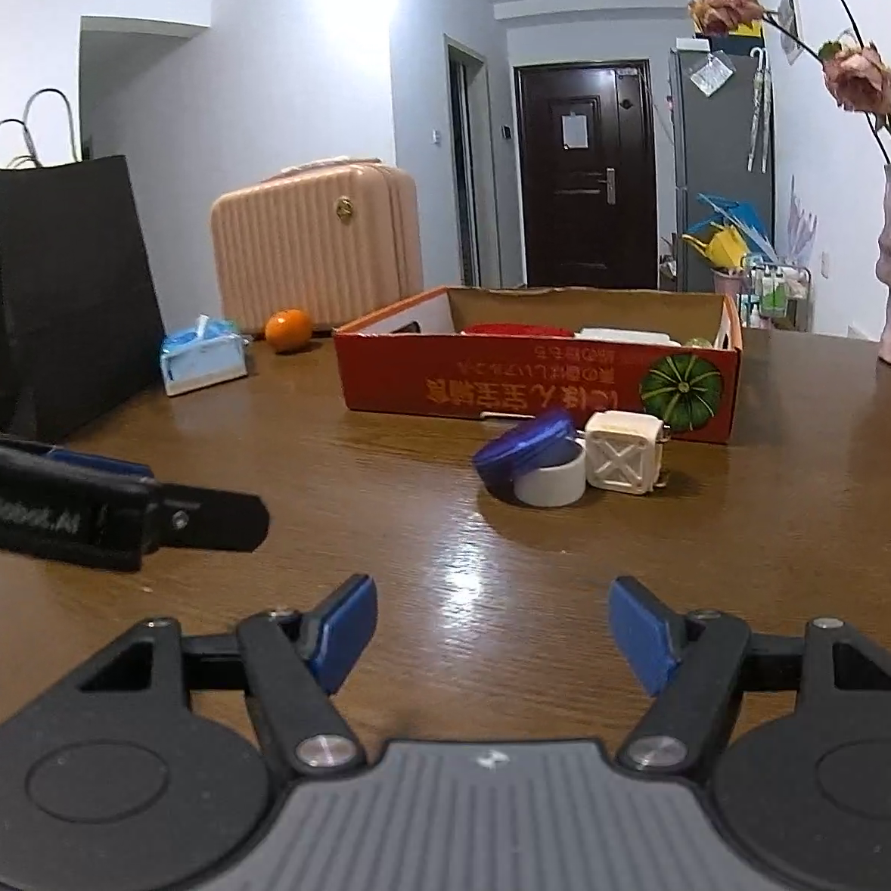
Say someone nudges the white cube at (621, 442) straight away from the middle of the picture. Would it slide right or left?
=> right
If the frame stays fixed, which way must the picture move to put the white cube at (621, 442) in the centre, right or left?
=> left
